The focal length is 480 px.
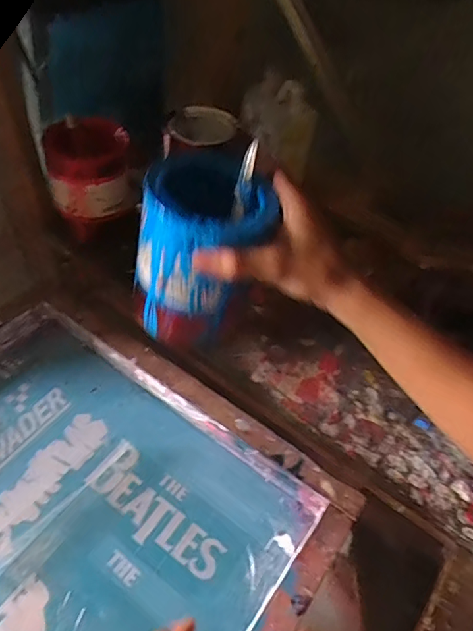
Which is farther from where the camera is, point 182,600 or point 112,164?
point 112,164

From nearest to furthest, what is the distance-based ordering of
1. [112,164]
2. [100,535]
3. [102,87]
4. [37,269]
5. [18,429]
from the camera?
[100,535] < [18,429] < [112,164] < [37,269] < [102,87]

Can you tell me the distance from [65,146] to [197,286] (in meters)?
0.353

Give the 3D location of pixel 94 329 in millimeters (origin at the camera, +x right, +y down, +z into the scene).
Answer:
(-161, 15, 542)

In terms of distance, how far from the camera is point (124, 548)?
1.446ft

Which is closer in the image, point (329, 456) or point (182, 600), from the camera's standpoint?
point (182, 600)

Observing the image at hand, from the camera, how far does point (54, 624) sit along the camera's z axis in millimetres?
402

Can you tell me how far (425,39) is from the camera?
55.1 cm

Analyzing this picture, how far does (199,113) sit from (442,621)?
0.617 m

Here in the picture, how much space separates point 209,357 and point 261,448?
5.46 inches

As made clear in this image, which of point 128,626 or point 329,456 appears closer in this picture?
point 128,626

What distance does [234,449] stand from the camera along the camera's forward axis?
0.495 meters

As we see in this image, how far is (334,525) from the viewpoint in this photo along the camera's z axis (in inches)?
17.01

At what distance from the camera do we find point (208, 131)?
24.95 inches

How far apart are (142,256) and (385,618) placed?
49.2 cm

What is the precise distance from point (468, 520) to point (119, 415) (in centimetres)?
37.3

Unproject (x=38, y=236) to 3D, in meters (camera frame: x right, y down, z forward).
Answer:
(-0.286, -0.114, 0.690)

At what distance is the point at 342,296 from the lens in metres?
0.377

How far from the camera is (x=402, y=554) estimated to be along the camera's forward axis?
0.580 meters

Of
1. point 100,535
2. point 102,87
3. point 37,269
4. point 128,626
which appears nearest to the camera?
point 128,626

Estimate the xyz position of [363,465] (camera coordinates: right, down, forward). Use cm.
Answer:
(13.6, 16.0, 51.0)

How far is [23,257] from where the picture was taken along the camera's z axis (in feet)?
2.253

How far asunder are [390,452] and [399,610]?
19.6 cm
